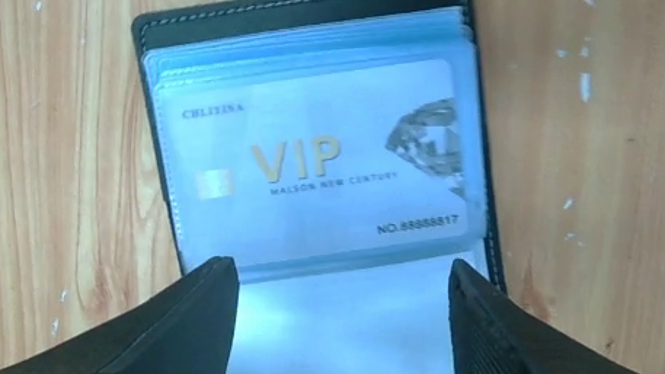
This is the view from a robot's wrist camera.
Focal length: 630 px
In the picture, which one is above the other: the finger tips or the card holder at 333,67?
the card holder at 333,67
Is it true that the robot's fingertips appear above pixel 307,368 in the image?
yes
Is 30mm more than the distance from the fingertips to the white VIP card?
no
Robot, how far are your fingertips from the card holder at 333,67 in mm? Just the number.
68
